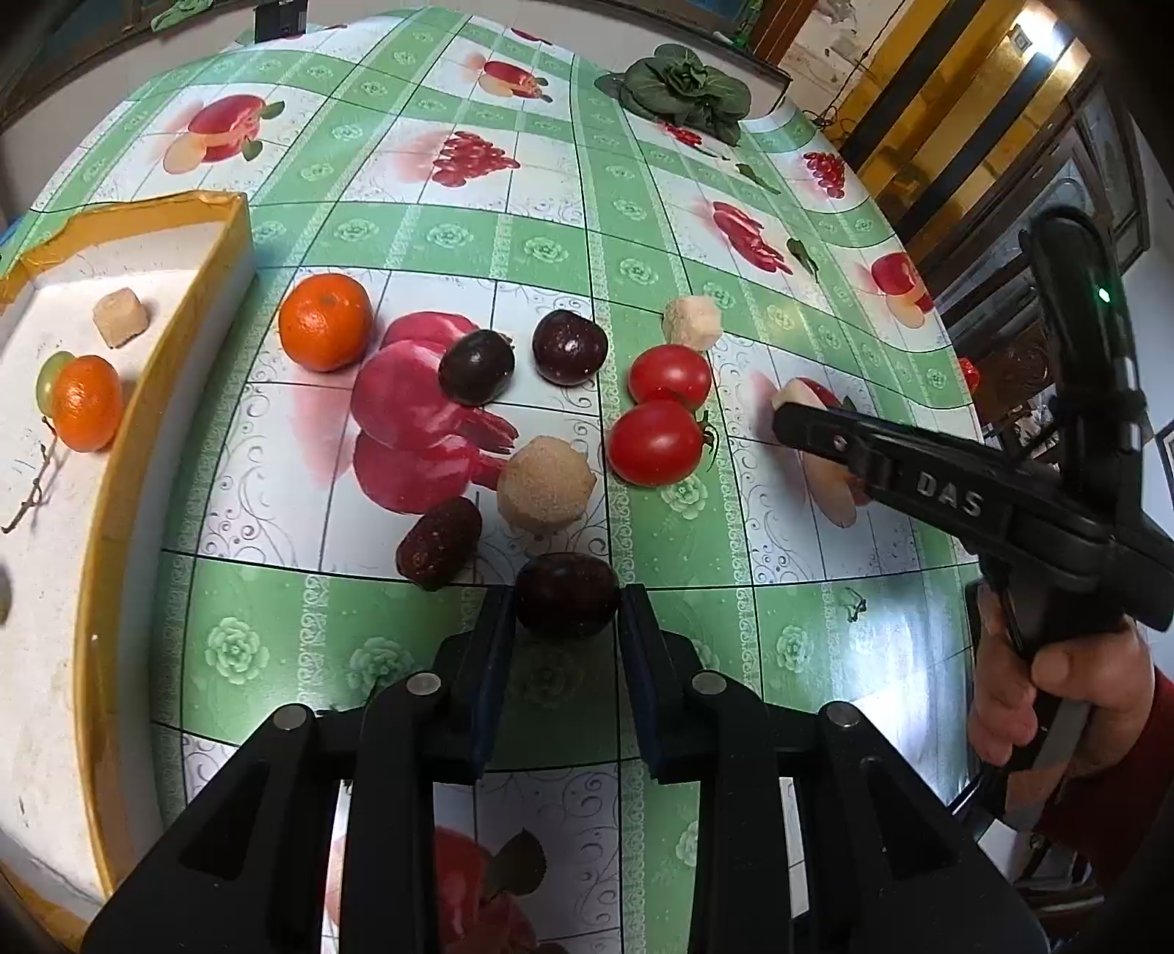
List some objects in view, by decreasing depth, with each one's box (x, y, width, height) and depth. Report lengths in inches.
beige cube: [662, 296, 61, 56], 7.4 in
red cherry tomato: [627, 343, 85, 68], 6.5 in
red cherry tomato: [607, 399, 105, 88], 5.9 in
brown dried date: [396, 497, 86, 94], 4.7 in

